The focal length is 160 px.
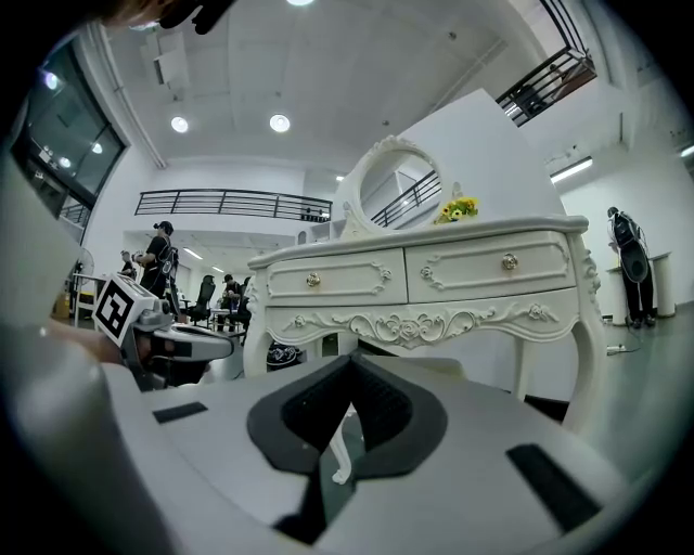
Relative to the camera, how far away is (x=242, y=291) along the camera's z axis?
106.37 inches

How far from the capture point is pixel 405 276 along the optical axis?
1.086 ft

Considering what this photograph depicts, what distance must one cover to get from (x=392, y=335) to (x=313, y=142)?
19.024 ft

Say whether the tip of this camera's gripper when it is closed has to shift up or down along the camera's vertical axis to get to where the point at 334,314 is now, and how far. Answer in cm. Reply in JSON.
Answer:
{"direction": "down", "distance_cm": 3.7}

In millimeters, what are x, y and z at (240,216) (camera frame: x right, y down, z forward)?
(-2800, -1504, 3606)

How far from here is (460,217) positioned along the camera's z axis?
518 millimetres

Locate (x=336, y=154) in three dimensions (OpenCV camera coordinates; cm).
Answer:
(-43.4, -390.5, 460.8)

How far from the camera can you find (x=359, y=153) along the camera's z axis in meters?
4.701

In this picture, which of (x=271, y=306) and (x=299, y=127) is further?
(x=299, y=127)

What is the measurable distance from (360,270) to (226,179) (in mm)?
5603

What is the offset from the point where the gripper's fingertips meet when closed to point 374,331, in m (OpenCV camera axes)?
(0.058, 0.063, 0.222)

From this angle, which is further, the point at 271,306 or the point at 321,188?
the point at 321,188

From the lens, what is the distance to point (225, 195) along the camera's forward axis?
3.548m

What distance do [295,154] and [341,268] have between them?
18.687ft

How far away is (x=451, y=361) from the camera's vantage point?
43.6 cm

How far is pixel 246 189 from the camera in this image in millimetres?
3838

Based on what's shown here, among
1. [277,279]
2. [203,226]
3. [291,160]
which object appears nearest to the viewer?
[277,279]

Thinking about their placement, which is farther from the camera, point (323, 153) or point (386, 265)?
point (323, 153)

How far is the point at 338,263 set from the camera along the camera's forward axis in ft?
1.250

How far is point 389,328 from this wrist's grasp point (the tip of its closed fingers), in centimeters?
23.8

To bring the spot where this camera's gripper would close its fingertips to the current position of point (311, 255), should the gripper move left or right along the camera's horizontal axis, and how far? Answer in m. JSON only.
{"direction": "left", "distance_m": 0.088}

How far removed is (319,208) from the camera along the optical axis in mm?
4471

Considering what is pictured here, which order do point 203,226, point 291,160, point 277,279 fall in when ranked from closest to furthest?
point 277,279 → point 203,226 → point 291,160

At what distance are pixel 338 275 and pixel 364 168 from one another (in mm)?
847

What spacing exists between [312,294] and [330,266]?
0.078m

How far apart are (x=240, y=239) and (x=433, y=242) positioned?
473.3cm

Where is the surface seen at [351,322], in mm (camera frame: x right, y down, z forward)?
(4, 102, 347)
